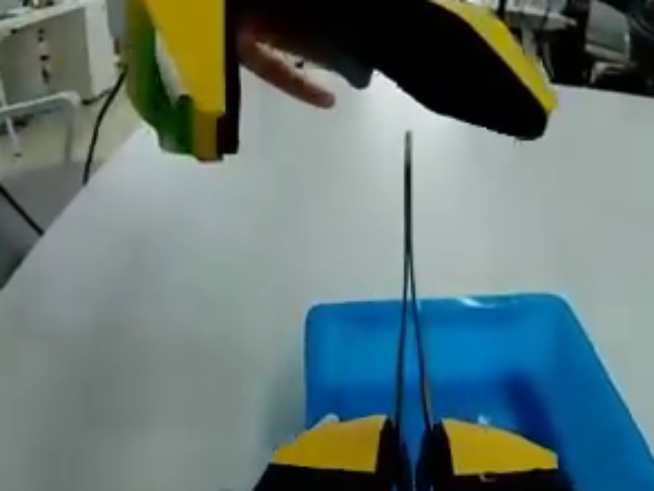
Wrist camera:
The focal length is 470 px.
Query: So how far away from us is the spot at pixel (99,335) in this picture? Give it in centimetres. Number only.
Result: 25.8
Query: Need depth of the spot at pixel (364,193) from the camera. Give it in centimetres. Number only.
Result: 40.0
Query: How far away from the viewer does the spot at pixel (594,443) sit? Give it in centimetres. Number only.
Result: 16.0
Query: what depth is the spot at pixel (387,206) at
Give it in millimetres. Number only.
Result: 381
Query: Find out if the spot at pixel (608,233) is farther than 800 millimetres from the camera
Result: no
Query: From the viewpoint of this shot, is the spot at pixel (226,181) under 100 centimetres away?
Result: yes
